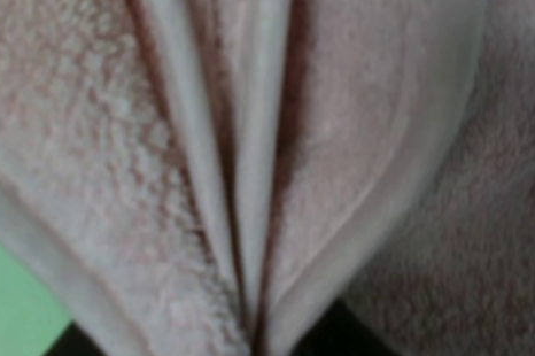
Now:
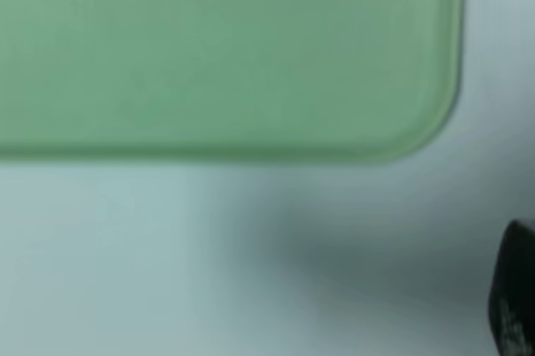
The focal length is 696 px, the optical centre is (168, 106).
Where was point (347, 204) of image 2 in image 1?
out of view
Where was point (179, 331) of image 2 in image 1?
out of view
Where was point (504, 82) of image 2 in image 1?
out of view
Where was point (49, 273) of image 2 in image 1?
out of view
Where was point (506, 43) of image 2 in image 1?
out of view
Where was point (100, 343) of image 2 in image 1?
out of view
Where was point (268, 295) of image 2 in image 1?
out of view
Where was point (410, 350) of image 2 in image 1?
out of view
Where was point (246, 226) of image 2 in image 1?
out of view
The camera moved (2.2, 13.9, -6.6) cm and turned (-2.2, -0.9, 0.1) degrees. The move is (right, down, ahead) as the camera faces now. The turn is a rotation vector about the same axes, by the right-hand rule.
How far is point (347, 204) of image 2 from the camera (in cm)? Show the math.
Same point in image 1: out of view, so can't triangulate
Estimated depth ≈ 28.4 cm
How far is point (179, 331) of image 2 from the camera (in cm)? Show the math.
Same point in image 1: out of view, so can't triangulate
Estimated depth ≈ 30.2 cm
